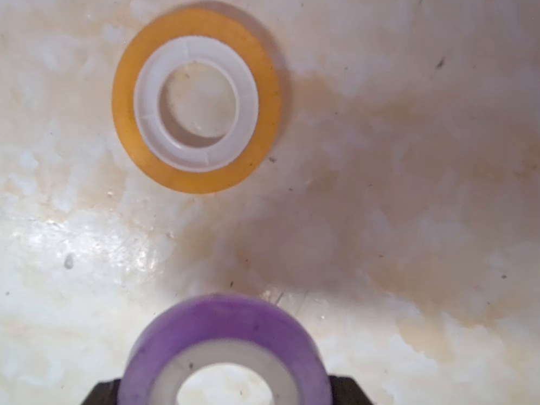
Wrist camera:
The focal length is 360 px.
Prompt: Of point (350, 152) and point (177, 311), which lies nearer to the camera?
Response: Point (177, 311)

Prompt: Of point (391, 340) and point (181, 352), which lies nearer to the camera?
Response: Point (181, 352)

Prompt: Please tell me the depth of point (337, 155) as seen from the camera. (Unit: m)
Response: 0.135 meters

